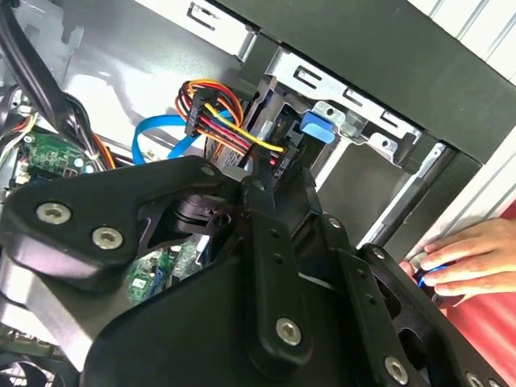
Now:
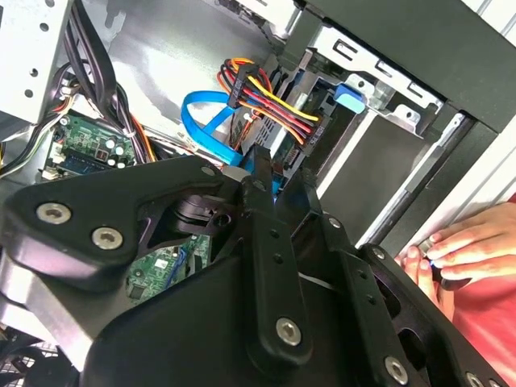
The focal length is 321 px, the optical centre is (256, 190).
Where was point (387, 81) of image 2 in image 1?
[357, 110]
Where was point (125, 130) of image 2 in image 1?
[87, 152]
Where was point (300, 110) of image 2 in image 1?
[263, 139]
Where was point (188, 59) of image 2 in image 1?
[160, 72]
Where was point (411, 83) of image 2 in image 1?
[384, 112]
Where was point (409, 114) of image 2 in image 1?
[385, 143]
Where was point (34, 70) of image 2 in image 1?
out of view
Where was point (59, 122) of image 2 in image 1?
[22, 139]
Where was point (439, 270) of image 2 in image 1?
[431, 287]
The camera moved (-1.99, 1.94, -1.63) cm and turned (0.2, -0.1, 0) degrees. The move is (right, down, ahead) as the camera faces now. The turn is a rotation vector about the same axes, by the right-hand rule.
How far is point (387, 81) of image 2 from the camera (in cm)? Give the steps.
In image 1: (357, 110)
Lens distortion: small
Corrected for the turn = (357, 110) rotated by (-0.2, 0.1, 0) degrees = (358, 111)
Shift in y = 111 − 81 = 30 px
Pixels from centre = 111 − 190 = -79 px
Depth = (focal length × move down − pixels from centre × move ahead) ÷ shift = (321 × 1.94 − (-79) × (-1.63)) ÷ 30 = (622.74 − 128.77) ÷ 30 = 493.97 ÷ 30 = 16.5 cm
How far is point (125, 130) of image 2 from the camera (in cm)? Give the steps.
In image 1: (87, 152)
Lens distortion: small
Corrected for the turn = (87, 152) rotated by (-0.2, 0.1, 0) degrees = (88, 153)
Shift in x = 88 − 125 = -37 px
Pixels from centre = 88 − 256 = -168 px
Depth = (focal length × move right − pixels from centre × move ahead) ÷ shift = (321 × (-1.99) − (-168) × (-1.63)) ÷ (-37) = (-638.79 − 273.84) ÷ (-37) = -912.63 ÷ (-37) = 24.7 cm
